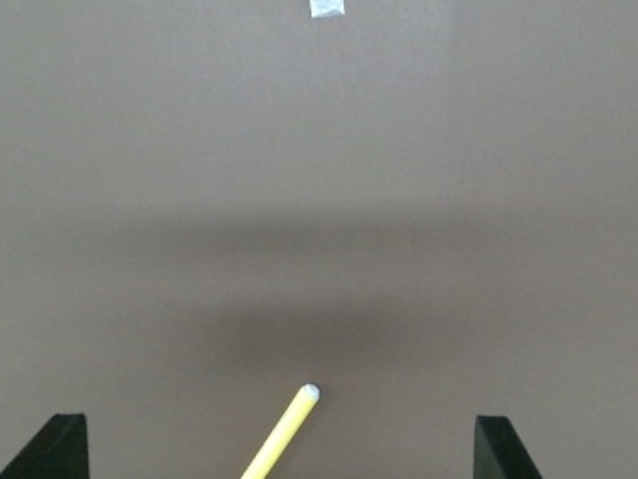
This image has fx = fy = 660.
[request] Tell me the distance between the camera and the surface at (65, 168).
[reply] 19.4 inches
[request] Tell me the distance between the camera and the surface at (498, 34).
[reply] 18.3 inches
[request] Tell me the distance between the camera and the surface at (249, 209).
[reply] 19.6 inches
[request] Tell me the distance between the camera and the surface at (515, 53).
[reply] 18.4 inches
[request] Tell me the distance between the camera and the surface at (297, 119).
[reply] 19.0 inches
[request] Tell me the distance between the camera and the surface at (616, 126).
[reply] 18.9 inches
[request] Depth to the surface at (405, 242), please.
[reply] 19.7 inches
